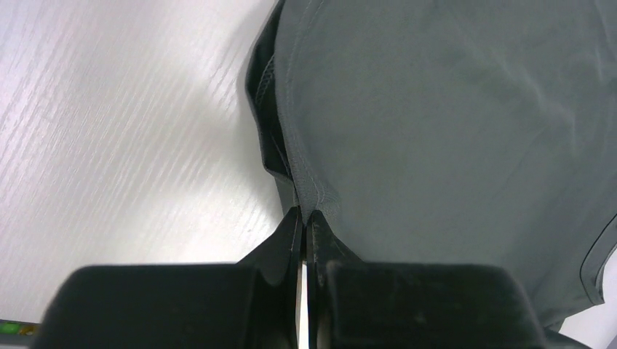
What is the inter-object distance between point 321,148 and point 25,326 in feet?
0.636

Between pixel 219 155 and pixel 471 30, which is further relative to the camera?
pixel 471 30

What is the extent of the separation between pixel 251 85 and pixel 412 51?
4.35 inches

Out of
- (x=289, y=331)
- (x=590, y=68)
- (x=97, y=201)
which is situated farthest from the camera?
(x=590, y=68)

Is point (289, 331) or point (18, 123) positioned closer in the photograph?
point (289, 331)

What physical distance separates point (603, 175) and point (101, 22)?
493 mm

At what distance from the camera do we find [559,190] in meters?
0.337

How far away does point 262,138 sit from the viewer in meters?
0.183

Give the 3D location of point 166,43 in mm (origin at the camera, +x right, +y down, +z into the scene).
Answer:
(-68, -63, 150)

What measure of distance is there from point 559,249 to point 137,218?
460mm

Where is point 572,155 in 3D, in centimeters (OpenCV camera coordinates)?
(27.5, -2.0, 32.3)

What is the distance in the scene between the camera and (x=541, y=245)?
1.189 ft

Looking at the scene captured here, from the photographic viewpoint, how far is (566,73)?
27.7 centimetres

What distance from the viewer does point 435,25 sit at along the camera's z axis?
8.11 inches

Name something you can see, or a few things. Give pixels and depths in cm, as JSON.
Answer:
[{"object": "grey t-shirt", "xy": [436, 109], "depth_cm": 23.3}]

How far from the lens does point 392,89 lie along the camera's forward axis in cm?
21.2

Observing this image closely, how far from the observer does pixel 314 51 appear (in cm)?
18.2

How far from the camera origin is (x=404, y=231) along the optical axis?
267 mm
